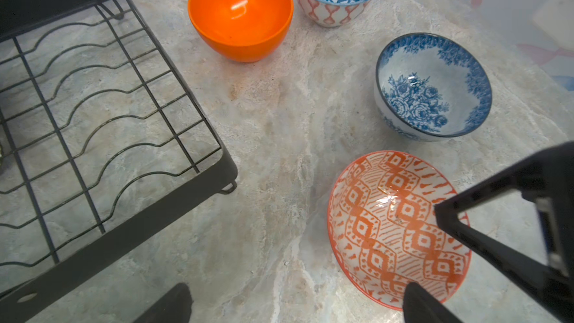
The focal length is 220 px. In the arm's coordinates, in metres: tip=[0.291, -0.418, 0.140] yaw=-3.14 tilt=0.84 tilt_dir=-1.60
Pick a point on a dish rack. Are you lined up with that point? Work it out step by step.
Dish rack: pixel (116, 156)
Where the gripper would land if lowered vertically: (289, 277)
Offset right in the image ≈ -0.185 m
Offset up in the image ≈ 0.111 m
Image right, in the arm's axes = (cos(yaw), sin(yaw)) = (cos(-3.14), sin(-3.14)) = (-1.000, -0.002)
Image up, in the arm's axes = (-sin(yaw), cos(yaw)) = (0.002, -1.000)
Move = offset right × image right + offset up × image up = -0.185 × (-1.000, -0.002) + 0.111 × (0.002, -1.000) = (0.185, -0.111) m
Goal = tip + move = (0.291, -0.418) + (0.185, -0.111) = (0.476, -0.529) m
Distance to move = √(0.185² + (-0.111)²) = 0.216 m
Lined up (within 0.02 m)? 0.216 ≥ 0.02, so no
